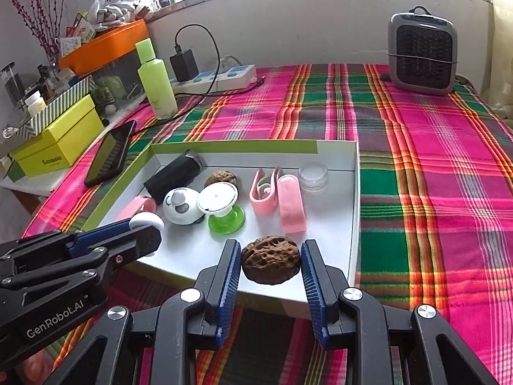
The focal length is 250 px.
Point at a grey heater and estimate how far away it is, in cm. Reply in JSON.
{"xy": [421, 40], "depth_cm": 27.3}
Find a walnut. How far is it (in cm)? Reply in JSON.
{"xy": [270, 259], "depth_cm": 11.3}
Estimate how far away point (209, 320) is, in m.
0.07
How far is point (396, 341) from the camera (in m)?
0.06
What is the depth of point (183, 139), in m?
0.34
